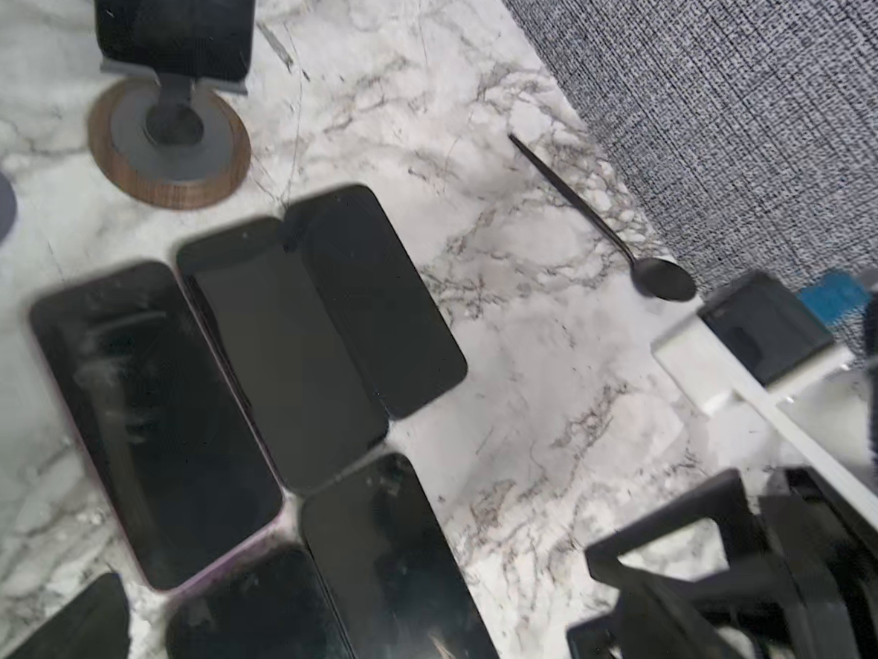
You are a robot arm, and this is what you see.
1. If this photo were cropped to just its right half, would most of the dark phone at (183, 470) survive the crop?
No.
2. In the camera image, which side of the dark phone, left or right, is the one nearer the gripper?
Right.
